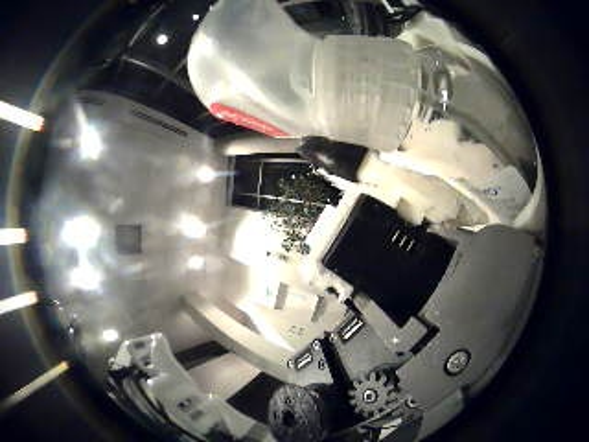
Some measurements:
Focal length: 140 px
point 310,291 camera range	3.31 m
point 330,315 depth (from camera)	3.01 m
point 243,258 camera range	3.79 m
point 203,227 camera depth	3.49 m
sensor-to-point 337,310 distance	2.98 m
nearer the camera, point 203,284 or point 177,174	point 177,174
